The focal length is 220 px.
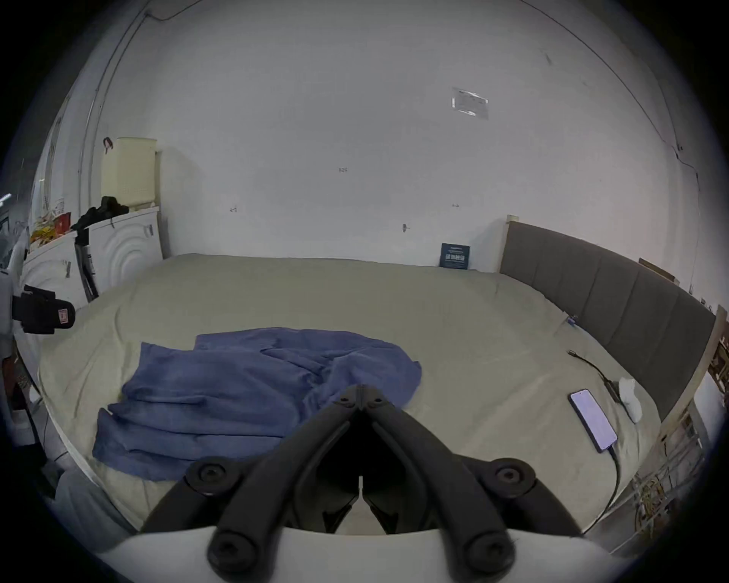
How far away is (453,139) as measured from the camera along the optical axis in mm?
893

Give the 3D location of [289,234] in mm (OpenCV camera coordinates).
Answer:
(-412, -315, 1108)

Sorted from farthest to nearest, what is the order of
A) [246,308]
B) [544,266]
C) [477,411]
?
1. [544,266]
2. [246,308]
3. [477,411]

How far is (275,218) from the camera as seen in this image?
1.072 m

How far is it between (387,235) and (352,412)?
3.585 feet

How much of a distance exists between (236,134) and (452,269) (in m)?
1.454

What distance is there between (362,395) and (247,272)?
89.8 centimetres

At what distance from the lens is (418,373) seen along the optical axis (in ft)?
1.221

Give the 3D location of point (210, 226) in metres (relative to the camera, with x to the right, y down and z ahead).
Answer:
(-0.958, -0.410, 1.078)

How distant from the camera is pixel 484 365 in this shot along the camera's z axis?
394 millimetres

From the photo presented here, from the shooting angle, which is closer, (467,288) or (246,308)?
(246,308)

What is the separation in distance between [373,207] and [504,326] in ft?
2.710

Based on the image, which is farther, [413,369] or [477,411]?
[413,369]

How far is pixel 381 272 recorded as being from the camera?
93.4 centimetres

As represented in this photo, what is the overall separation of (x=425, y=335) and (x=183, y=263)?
121.6 centimetres

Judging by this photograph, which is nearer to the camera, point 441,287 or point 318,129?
point 441,287

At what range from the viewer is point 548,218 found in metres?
1.017

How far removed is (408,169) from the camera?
97.3 cm

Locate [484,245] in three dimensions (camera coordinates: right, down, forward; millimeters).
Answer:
(696, -271, 1112)

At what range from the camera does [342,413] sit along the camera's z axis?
0.261 ft

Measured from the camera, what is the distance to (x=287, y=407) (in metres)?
0.268

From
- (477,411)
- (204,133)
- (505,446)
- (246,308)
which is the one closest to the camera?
(505,446)

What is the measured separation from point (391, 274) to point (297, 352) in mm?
620
